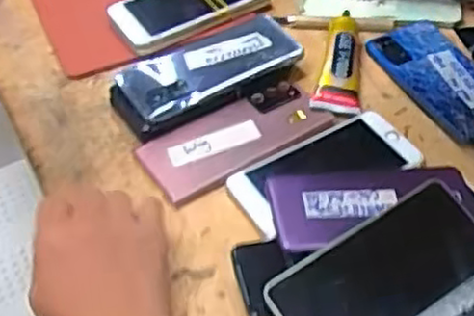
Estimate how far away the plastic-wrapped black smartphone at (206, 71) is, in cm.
67.0
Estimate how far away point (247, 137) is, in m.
0.62
